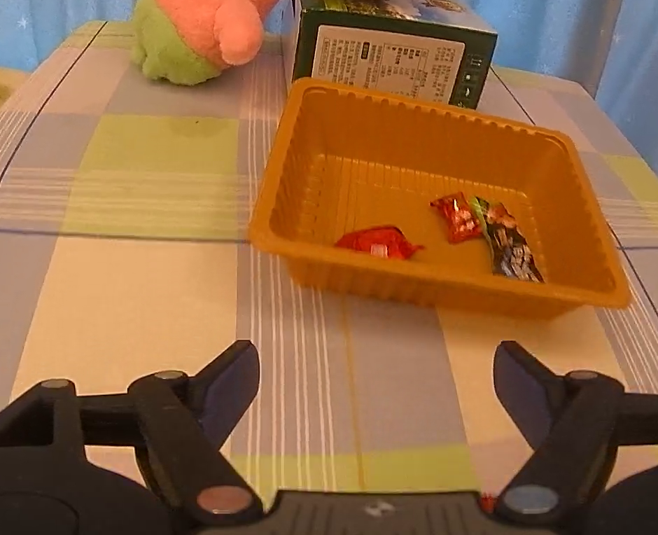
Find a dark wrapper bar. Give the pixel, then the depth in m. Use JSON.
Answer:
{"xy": [509, 248], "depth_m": 0.410}

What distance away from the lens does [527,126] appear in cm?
46.0

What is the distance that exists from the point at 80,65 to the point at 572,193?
0.569m

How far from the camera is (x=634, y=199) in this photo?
0.532 metres

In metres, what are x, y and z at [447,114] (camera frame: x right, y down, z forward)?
(0.107, -0.139, 0.455)

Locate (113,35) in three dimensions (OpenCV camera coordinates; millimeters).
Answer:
(-305, -311, 629)

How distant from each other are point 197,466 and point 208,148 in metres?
0.443

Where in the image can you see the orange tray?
[449, 295]

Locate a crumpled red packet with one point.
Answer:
(380, 243)

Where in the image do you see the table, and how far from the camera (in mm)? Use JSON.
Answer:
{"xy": [127, 229], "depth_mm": 395}

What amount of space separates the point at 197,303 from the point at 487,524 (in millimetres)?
324

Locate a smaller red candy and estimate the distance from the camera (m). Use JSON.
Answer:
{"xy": [457, 218], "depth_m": 0.432}

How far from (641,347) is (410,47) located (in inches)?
14.01

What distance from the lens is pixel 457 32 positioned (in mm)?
472

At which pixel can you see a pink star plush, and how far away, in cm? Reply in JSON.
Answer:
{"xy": [214, 5], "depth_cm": 48.9}

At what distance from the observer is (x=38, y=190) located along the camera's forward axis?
0.404m

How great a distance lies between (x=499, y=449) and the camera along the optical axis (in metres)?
0.311

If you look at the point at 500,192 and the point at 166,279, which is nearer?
the point at 166,279

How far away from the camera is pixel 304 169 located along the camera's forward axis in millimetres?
442

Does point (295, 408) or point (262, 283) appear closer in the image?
point (295, 408)

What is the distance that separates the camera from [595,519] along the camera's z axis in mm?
54

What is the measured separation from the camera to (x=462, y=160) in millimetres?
479

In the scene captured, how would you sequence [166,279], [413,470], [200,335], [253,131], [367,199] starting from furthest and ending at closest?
1. [253,131]
2. [367,199]
3. [166,279]
4. [200,335]
5. [413,470]
